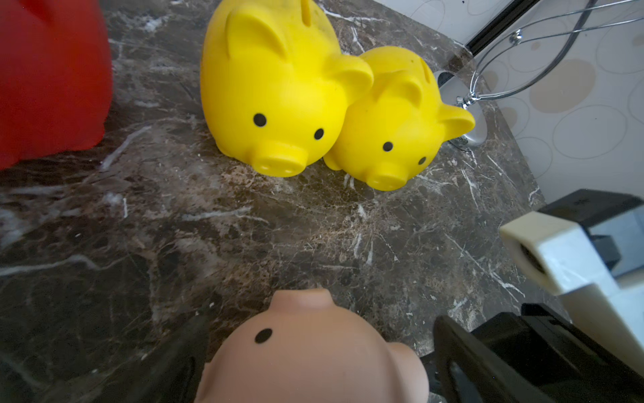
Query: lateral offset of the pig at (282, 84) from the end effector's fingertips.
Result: 1.9 centimeters to the left.
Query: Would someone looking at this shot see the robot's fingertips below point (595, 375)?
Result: No.
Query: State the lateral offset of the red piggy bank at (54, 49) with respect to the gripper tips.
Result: 10.3 centimeters to the left.
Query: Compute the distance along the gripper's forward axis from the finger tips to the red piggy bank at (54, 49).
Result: 4.1 centimeters.
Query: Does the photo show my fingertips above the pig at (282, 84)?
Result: No.
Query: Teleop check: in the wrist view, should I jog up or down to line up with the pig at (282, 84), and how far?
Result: 8.6 centimeters up.
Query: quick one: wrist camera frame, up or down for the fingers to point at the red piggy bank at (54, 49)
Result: Up.
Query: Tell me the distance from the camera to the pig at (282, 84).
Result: 11.9 centimeters.
